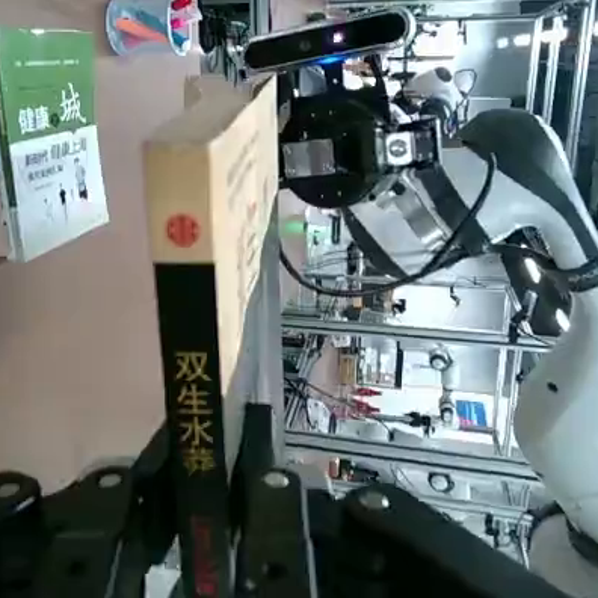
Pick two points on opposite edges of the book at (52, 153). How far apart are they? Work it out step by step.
Actual size: about 23.6 cm
Edge pixels: (38, 29), (63, 243)
Apparent size = sqrt((63 - 38)^2 + (243 - 29)^2) = 215 px
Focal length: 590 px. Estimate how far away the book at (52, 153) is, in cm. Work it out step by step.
Depth = focal length * actual size / apparent size = 590 * 23.6 / 215 = 64.8 cm
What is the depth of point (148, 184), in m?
0.09
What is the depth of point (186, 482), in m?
0.11
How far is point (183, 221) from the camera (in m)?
0.10
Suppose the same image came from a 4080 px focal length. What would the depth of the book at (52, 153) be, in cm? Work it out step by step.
Depth = focal length * actual size / apparent size = 4080 * 23.6 / 215 = 447.9 cm
